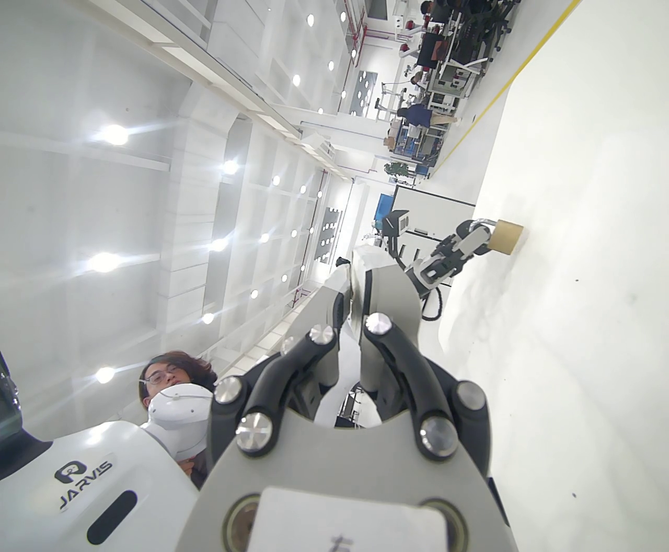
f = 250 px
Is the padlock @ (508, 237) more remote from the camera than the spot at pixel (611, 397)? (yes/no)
yes
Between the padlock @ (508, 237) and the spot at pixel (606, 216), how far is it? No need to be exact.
roughly 14 centimetres
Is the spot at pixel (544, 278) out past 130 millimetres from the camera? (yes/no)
yes
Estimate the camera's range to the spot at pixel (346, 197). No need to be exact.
roughly 600 centimetres
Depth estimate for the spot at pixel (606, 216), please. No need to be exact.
roughly 19 centimetres
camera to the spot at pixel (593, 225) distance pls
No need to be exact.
roughly 20 centimetres
